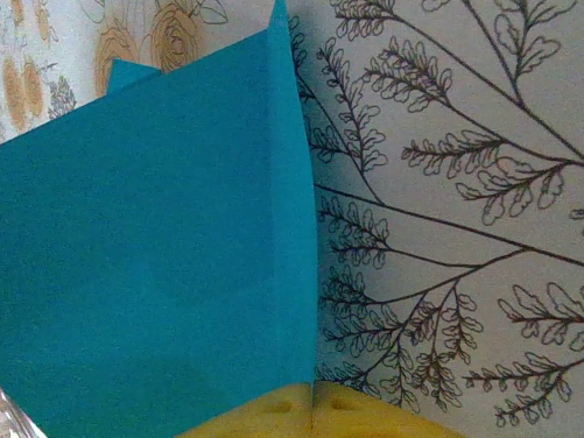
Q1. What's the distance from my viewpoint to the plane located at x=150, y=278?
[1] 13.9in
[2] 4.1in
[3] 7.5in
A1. 2

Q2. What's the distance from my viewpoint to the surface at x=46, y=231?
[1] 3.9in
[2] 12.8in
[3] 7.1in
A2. 1

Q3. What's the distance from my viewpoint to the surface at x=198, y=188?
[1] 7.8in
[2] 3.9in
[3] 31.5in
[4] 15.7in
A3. 2

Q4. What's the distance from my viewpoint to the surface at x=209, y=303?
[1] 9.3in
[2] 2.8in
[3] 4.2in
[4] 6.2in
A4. 3

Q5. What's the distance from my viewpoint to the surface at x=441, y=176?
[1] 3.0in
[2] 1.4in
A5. 1

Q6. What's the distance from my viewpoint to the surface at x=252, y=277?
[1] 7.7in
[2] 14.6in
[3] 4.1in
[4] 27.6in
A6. 3

